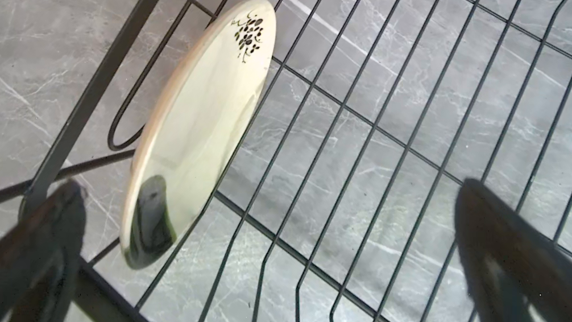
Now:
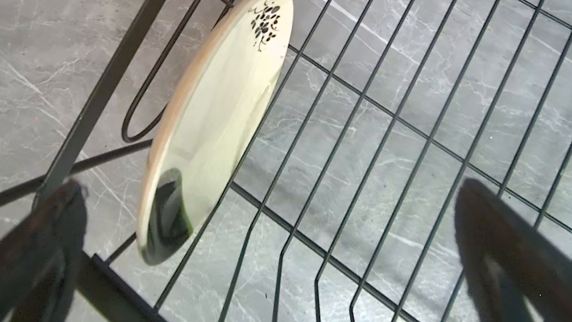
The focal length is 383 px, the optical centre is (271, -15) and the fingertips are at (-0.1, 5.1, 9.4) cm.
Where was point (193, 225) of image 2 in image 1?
[177, 232]
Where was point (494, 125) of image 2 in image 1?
[469, 134]
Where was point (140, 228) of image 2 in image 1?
[123, 233]
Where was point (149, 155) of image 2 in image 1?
[133, 162]
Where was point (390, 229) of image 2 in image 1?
[370, 237]
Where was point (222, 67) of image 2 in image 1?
[208, 78]
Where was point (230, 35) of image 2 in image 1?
[213, 45]
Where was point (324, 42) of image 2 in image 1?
[306, 54]
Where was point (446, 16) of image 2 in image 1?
[422, 29]
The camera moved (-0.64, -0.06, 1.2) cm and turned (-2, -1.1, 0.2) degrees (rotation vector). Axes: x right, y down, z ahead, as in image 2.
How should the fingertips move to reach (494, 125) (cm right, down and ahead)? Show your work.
Match in image 1: (469, 134)
Lens distortion: small
Corrected for the turn = (469, 134) rotated by (2, 1.1, -0.2) degrees = (476, 120)
Parallax in x = 476 - 494 = -18 px
Pixels from centre = 476 - 271 = 205 px
Depth = (focal length * move right - pixels from centre * move ahead) / parallax = (383 * (-0.64) - 205 * 1.2) / (-18) = (-245.12 - 246) / (-18) = -491.12 / (-18) = 27.3 cm
Right of the camera ≈ 16.0 cm
Down from the camera ≈ 9.4 cm
Offset = (right, down, depth) - fingertips = (16.0, 9.4, 27.3) - (-0.1, 5.1, 9.4) = (16.1, 4.3, 17.9) cm
If I closed now, would that point be between the fingertips? no
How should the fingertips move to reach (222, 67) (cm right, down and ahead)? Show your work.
Match in image 1: (208, 78)
Lens distortion: small
Corrected for the turn = (208, 78) rotated by (2, 1.1, -0.2) degrees = (216, 64)
Parallax in x = 216 - 222 = -6 px, too small to triangulate
Depth by eye ≈ 20.6 cm
Right of the camera ≈ -2.6 cm
Down from the camera ≈ 4.2 cm
Offset = (right, down, depth) - fingertips = (-2.6, 4.2, 20.6) - (-0.1, 5.1, 9.4) = (-2.5, -0.9, 11.2) cm
If I closed now, would that point be between the fingertips? no
